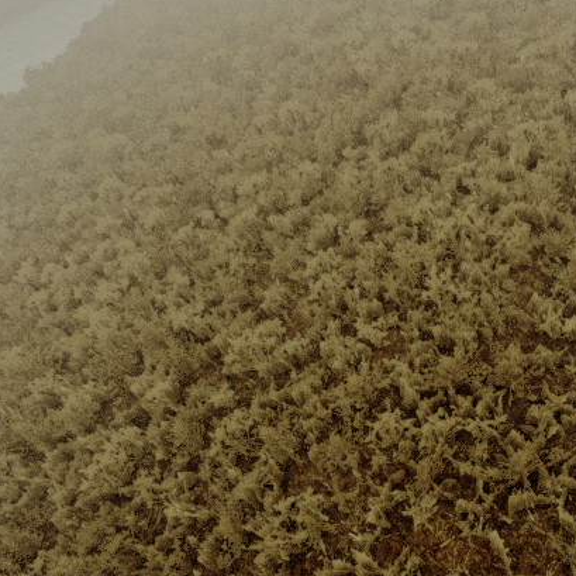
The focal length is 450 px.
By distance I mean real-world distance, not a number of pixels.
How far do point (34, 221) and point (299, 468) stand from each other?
30.2 feet

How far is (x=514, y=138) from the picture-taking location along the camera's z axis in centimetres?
673

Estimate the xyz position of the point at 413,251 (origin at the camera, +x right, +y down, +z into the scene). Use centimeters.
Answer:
(171, -51, 592)

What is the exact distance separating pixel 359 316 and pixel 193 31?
50.2ft

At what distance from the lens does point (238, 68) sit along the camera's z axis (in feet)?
42.6

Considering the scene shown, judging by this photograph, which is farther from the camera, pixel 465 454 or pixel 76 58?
pixel 76 58

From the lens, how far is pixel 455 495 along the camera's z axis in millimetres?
4413

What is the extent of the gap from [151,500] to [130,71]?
53.1ft

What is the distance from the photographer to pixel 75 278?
884 cm

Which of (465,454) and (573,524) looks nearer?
(573,524)

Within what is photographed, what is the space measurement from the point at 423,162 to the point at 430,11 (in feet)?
22.0

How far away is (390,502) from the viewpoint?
182 inches

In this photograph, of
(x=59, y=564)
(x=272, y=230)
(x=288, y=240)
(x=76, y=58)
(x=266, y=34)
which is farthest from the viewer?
(x=76, y=58)

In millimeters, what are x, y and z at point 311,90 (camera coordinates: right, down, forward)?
(566, -4486, 9942)

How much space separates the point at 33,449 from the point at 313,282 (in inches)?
183

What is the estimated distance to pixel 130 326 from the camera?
768 centimetres

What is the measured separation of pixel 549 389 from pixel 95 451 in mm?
5611

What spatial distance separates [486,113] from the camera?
7.71m

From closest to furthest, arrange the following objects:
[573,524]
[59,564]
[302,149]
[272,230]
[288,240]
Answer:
1. [573,524]
2. [59,564]
3. [288,240]
4. [272,230]
5. [302,149]

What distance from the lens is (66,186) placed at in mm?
12057

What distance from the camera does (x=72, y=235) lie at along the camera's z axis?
1043 centimetres

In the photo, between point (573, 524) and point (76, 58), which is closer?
point (573, 524)
